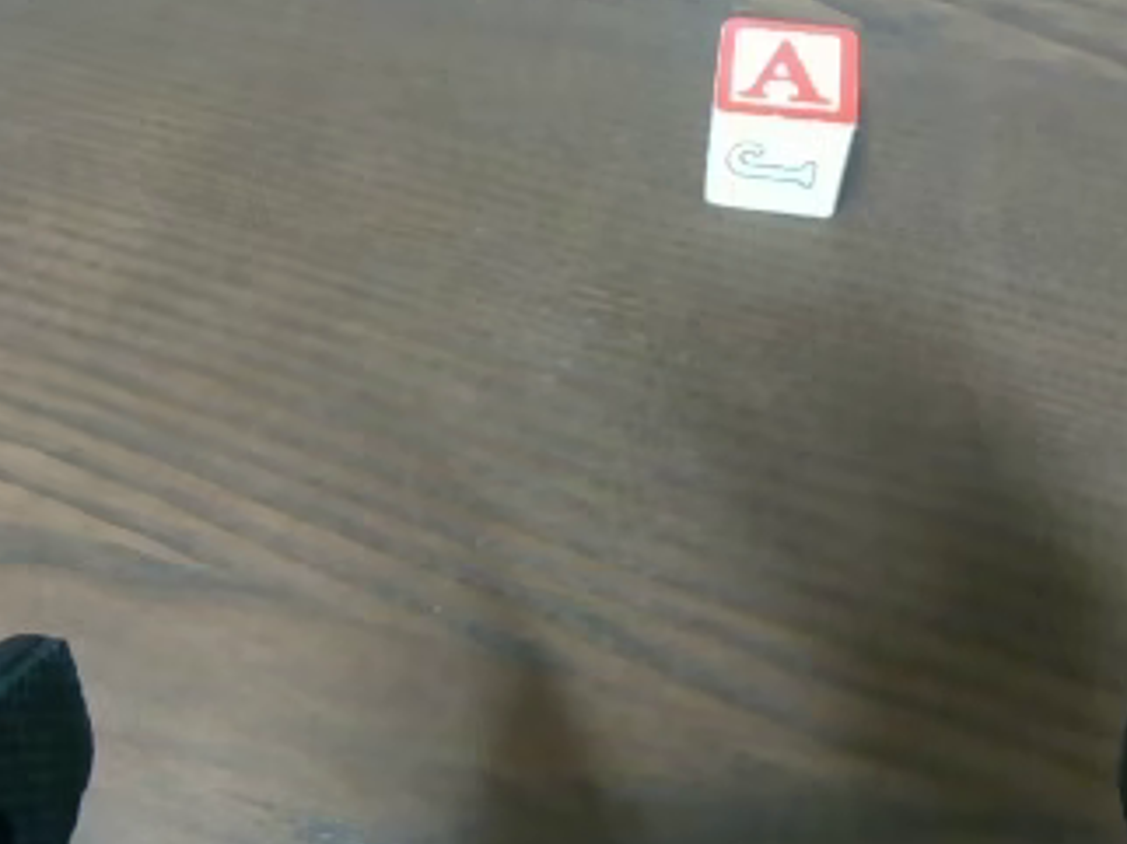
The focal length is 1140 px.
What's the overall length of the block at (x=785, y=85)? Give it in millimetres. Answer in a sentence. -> The object referred to as the block at (x=785, y=85) is roughly 42mm long.
